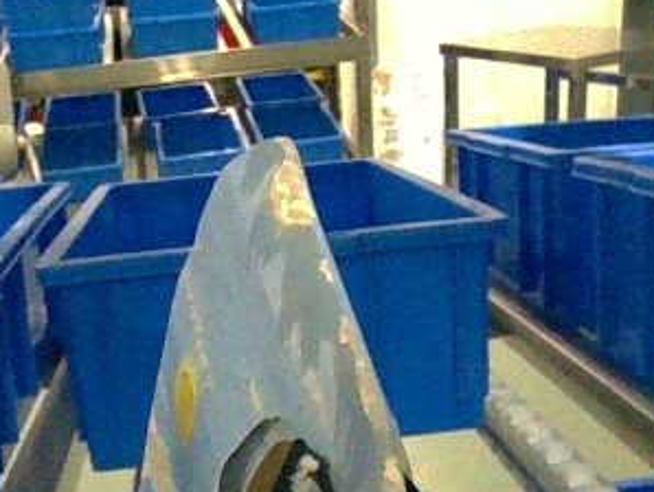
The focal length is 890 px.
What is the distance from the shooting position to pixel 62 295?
2.077ft

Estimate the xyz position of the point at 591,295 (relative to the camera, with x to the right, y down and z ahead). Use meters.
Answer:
(0.229, 0.043, 0.788)

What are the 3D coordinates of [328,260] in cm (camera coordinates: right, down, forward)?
(0.0, 0.1, 9.5)

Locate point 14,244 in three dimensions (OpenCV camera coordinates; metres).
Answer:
(-0.258, -0.002, 0.711)

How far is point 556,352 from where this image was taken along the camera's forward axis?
0.802m

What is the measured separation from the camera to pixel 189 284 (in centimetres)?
15.0

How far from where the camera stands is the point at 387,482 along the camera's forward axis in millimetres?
81

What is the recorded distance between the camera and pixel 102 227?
862 millimetres

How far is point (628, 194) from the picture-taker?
2.264 feet

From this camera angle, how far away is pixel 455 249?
67.0 centimetres

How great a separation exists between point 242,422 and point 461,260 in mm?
568

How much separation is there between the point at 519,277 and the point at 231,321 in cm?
83.8

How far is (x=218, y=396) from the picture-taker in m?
0.128

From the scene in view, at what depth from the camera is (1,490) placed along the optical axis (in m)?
0.573

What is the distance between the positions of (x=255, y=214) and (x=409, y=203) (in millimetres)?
779
